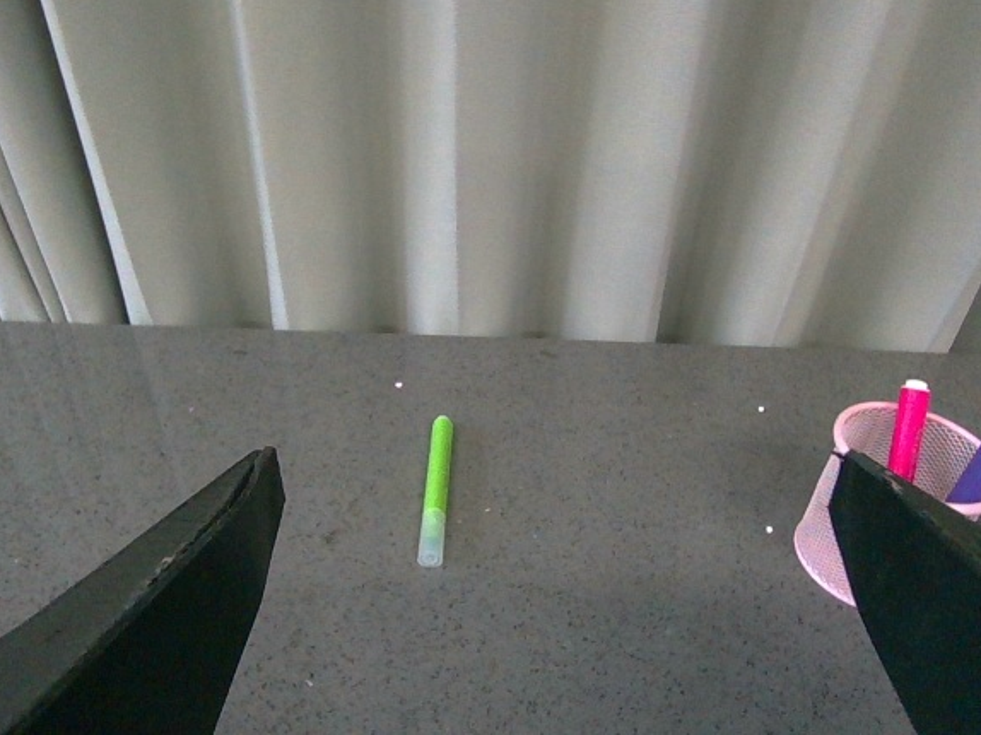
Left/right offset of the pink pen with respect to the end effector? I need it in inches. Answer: 8.4in right
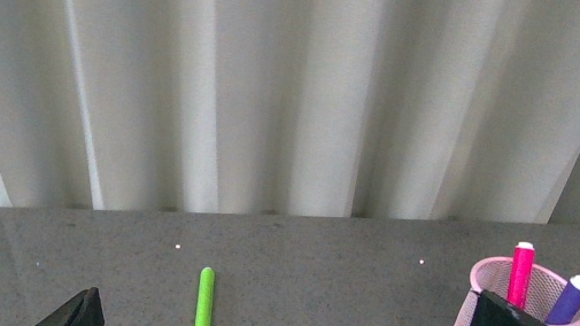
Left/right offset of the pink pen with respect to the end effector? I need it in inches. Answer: 8.4in right
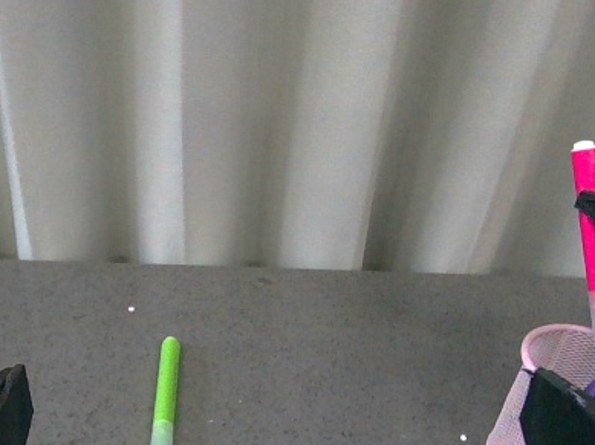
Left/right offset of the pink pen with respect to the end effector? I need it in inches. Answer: 7.5in right
